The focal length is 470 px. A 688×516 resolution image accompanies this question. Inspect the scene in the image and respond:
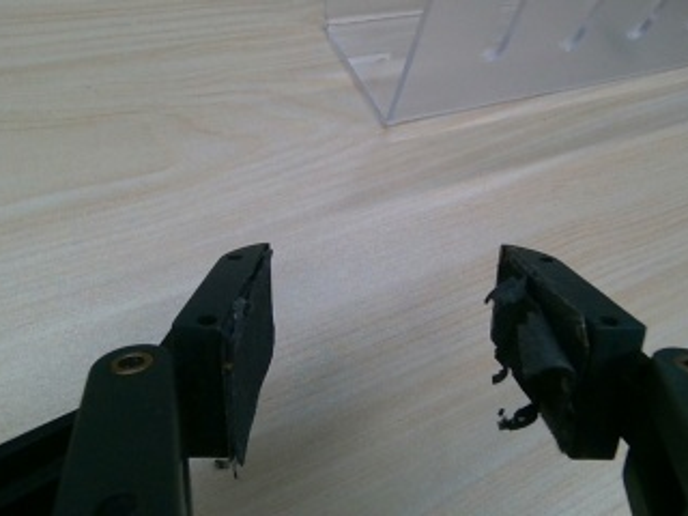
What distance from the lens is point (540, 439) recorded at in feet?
0.428

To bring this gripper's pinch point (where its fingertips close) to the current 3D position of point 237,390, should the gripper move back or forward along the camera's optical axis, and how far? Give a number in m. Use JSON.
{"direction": "back", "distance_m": 0.038}

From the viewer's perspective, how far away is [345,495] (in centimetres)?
11.5

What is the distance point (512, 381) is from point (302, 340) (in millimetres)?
64

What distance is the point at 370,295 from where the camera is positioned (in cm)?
14.5

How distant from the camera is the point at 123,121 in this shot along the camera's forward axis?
0.163 meters

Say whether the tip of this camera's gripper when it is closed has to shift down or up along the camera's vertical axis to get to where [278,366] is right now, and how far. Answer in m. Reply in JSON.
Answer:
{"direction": "down", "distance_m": 0.022}

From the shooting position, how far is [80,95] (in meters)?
0.165

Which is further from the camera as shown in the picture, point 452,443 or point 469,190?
point 469,190

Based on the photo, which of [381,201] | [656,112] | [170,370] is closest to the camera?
[170,370]

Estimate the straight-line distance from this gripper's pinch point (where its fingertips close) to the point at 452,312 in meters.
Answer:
0.042

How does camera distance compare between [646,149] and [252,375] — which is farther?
[646,149]

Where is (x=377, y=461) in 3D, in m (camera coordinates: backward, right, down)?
(-0.120, 0.009, 0.053)

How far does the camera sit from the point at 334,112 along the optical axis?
7.19 inches

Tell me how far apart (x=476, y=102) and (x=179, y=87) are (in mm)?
118

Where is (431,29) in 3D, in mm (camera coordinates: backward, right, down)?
(-147, 28, -73)

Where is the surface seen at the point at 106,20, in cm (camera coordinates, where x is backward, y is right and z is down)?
(-18.7, -9.6, -9.6)

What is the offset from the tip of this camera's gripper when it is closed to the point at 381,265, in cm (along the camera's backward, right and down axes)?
(-3.7, 0.2, -0.5)

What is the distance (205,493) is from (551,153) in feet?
0.574

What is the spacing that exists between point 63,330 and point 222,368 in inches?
3.00

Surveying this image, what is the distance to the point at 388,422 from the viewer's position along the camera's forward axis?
126 mm

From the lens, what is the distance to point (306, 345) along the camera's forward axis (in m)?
0.133

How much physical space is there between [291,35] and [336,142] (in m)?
0.063

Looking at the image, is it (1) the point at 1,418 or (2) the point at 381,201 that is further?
(2) the point at 381,201

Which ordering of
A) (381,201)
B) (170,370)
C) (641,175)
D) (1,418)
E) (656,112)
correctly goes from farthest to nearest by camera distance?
1. (656,112)
2. (641,175)
3. (381,201)
4. (1,418)
5. (170,370)

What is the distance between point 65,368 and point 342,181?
10.1cm

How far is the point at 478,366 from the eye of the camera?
0.138 metres
